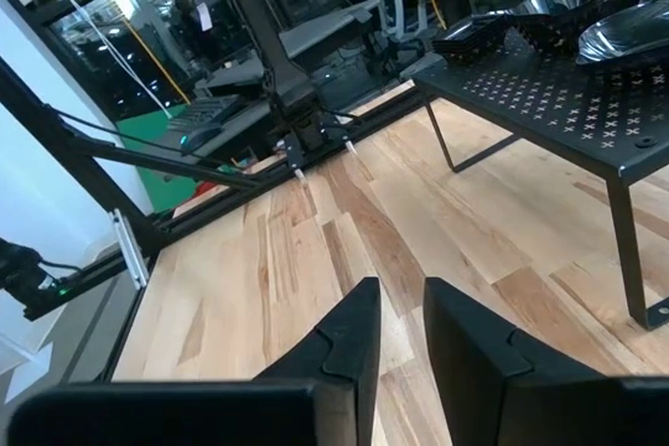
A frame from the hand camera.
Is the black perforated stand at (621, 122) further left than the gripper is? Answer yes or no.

no

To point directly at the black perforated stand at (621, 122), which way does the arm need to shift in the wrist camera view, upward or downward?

up

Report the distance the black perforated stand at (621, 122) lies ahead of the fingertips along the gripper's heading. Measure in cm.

14.1

